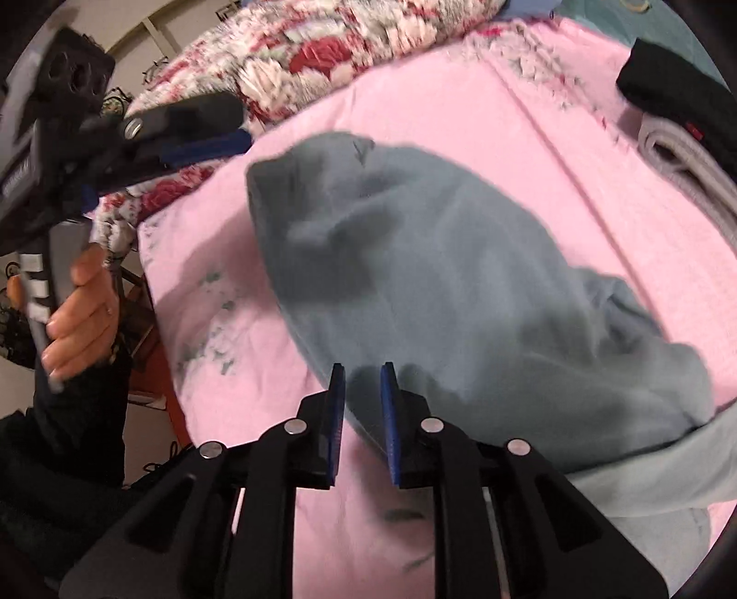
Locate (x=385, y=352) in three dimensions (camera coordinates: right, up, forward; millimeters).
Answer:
(11, -28, 151)

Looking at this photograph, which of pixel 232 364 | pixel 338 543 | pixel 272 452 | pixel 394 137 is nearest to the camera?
pixel 272 452

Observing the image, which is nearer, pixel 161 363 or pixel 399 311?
pixel 399 311

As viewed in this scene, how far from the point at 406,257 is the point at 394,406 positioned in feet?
0.326

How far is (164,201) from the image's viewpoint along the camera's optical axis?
0.263m

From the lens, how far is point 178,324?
200 mm

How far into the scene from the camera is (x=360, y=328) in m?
0.159

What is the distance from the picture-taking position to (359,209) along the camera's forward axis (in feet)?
0.592

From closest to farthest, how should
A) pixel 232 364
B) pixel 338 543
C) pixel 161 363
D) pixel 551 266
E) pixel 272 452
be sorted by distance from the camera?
1. pixel 272 452
2. pixel 338 543
3. pixel 551 266
4. pixel 232 364
5. pixel 161 363

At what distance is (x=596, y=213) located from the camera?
150 mm

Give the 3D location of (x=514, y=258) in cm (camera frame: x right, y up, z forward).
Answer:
(8.7, 2.5, 14.8)

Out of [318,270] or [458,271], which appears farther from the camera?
[318,270]

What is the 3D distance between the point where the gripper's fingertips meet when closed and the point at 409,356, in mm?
30

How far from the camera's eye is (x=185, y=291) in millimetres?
216

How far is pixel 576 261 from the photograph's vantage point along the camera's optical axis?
0.477ft

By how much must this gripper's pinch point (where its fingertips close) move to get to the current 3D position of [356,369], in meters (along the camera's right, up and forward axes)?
(-0.006, -0.001, 0.021)

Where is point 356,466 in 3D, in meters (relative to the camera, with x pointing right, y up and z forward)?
(-0.005, -0.088, 0.131)

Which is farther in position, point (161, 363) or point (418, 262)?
point (161, 363)

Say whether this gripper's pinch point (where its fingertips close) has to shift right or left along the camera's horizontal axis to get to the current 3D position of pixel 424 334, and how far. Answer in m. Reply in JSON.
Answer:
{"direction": "right", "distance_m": 0.031}

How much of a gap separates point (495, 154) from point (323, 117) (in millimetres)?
197

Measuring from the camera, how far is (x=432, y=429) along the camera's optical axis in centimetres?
7.4

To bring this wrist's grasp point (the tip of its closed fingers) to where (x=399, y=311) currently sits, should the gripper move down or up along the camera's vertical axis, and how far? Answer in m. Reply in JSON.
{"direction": "up", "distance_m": 0.030}

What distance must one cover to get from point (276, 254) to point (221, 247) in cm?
8.5

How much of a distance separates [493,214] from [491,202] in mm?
10

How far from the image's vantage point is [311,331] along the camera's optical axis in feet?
0.541

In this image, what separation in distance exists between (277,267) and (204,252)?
0.358 feet
